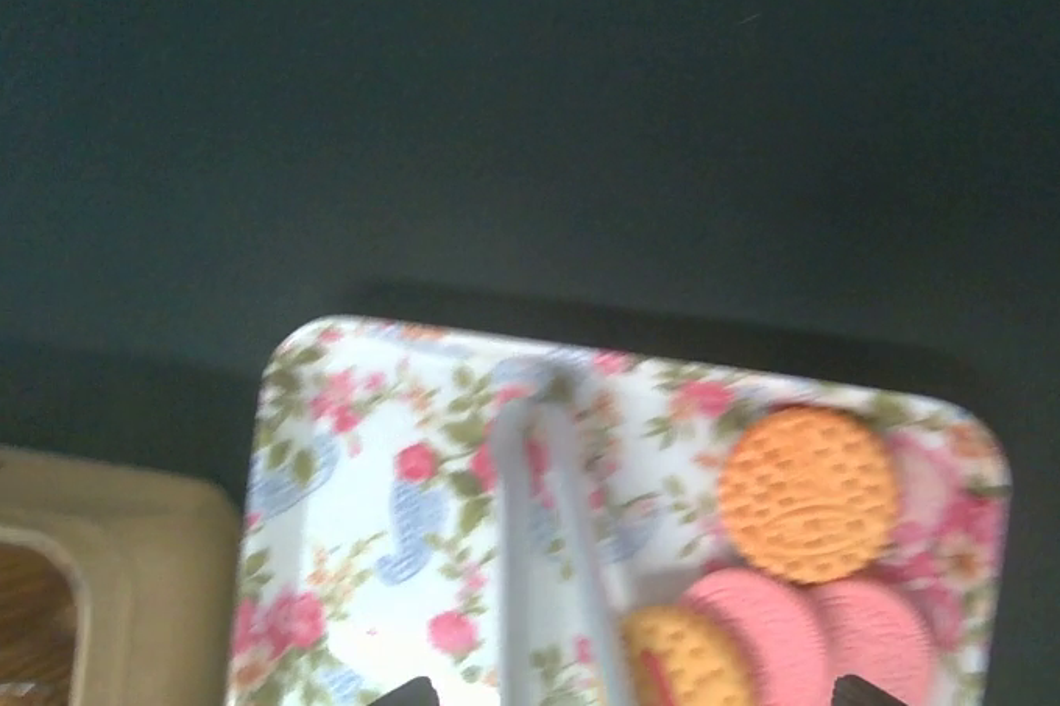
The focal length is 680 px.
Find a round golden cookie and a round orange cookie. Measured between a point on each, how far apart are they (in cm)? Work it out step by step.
Round golden cookie: pixel (683, 658), depth ≈ 18.3 cm
Round orange cookie: pixel (808, 488), depth ≈ 18.4 cm
Gap across the image ≈ 5.7 cm
Depth gap = 18.4 − 18.3 = 0.1 cm
Total distance = √(gap across the image² + depth gap²) = √(5.7² + 0.1²) = 5.7 cm
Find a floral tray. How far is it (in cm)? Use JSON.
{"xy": [367, 572], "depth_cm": 21.4}
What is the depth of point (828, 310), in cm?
19.6
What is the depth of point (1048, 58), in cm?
18.8
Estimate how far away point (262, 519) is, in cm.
20.8
